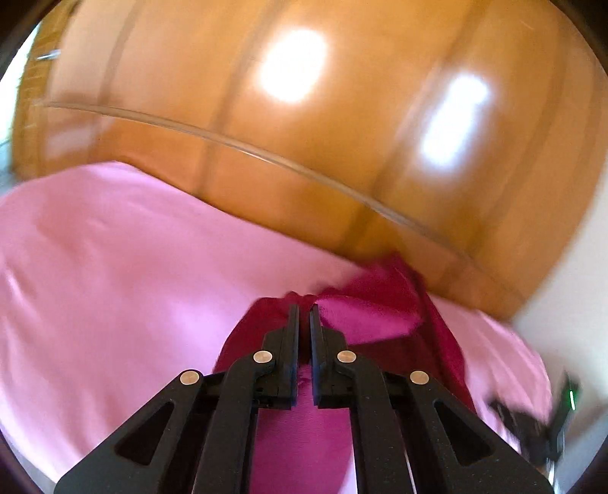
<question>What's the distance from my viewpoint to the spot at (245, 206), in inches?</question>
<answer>about 21 in</answer>
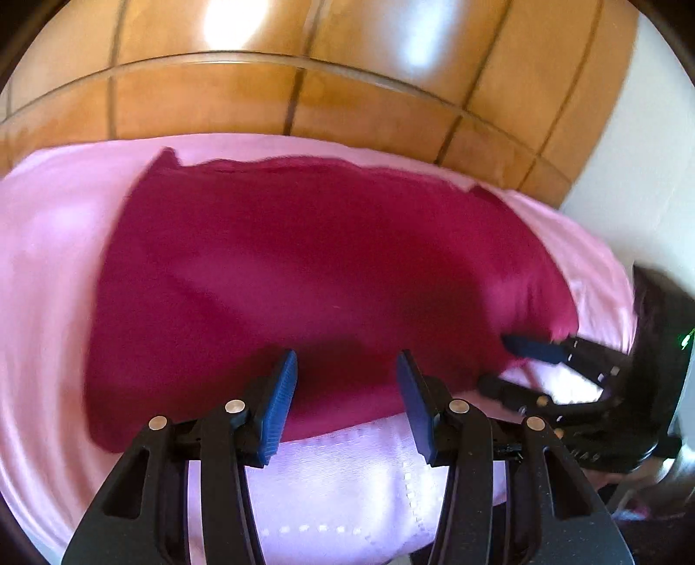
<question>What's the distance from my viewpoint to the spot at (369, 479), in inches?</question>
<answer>about 5 in</answer>
